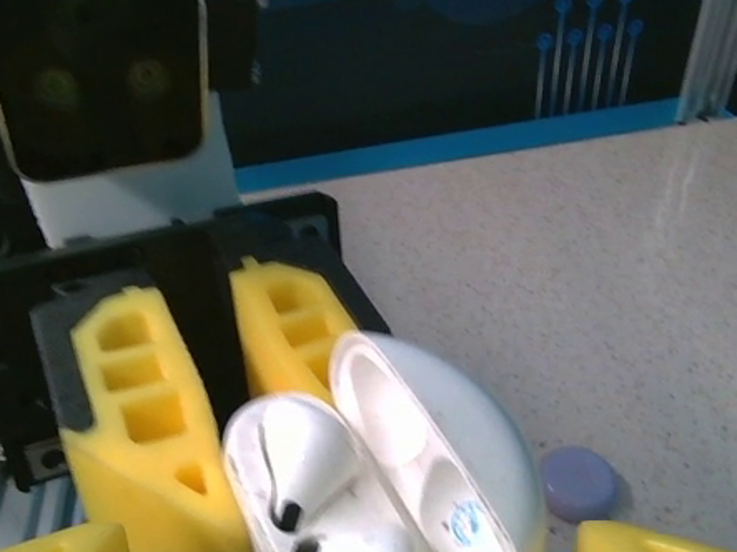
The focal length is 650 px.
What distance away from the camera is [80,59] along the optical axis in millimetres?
125

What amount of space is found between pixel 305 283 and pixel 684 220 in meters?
0.592

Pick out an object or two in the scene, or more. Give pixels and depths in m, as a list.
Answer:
- speckled table (704, 291): 0.559 m

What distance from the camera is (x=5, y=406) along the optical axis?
0.500ft

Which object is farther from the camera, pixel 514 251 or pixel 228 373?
pixel 514 251

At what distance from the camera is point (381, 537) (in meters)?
0.088

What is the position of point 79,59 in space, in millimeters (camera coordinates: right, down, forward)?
(-56, -42, 125)

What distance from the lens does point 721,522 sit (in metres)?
0.396

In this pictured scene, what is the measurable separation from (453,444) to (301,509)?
0.024m

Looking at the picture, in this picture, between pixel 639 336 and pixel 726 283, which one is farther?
pixel 726 283

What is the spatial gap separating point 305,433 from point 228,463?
0.015 metres

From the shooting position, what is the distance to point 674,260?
0.595 meters

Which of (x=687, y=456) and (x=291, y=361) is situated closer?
(x=291, y=361)

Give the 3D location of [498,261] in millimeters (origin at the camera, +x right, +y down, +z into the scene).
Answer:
(119, -12, 610)

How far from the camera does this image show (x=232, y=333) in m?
0.163

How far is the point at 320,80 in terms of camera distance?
2.490ft

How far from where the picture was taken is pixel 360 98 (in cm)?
78.3

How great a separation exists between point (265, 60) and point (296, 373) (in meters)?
0.669
